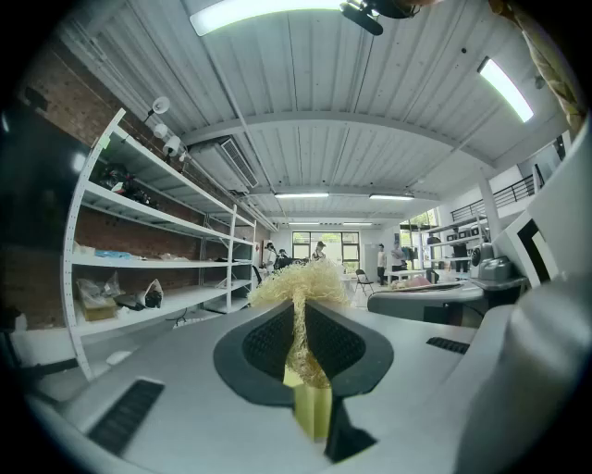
Question: checking depth order, the spot at (x=390, y=243) or the scrubber @ (x=302, y=281) nearer the camera?
Answer: scrubber @ (x=302, y=281)

Question: In this image, is the spot at (x=376, y=185) over 6 ft away from the camera?
Answer: Yes.

Question: Does the camera see the spot at (x=376, y=140) from a shorter distance than the spot at (x=325, y=322)?
Answer: No.

Question: What's the range from the camera to the spot at (x=409, y=147) (feet)?
Answer: 5.9

Question: What is the distance between the camera and the spot at (x=300, y=144) (feet)?
Answer: 6.8

Question: Check: the spot at (x=223, y=139) nearer than 4 ft to camera?
Answer: No.

